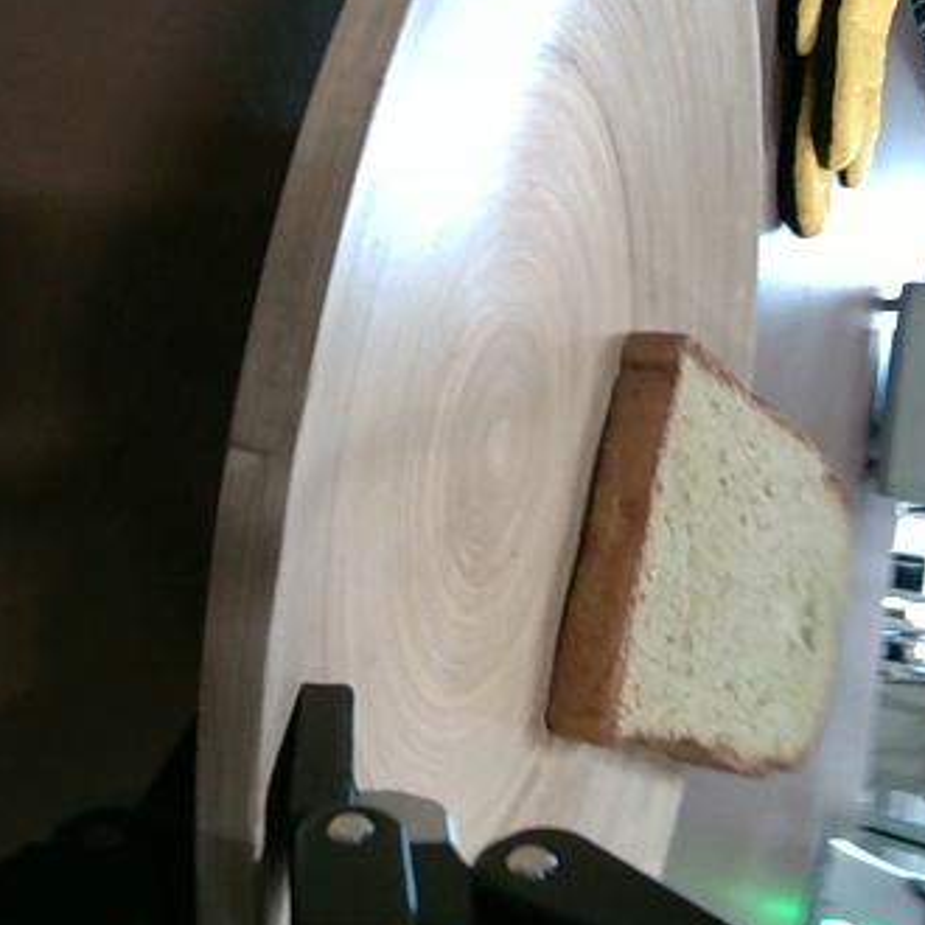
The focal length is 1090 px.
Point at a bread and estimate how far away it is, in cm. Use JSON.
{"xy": [707, 598], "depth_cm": 30.9}
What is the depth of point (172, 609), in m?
0.181
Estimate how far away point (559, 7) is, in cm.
23.1
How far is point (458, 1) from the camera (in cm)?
19.2
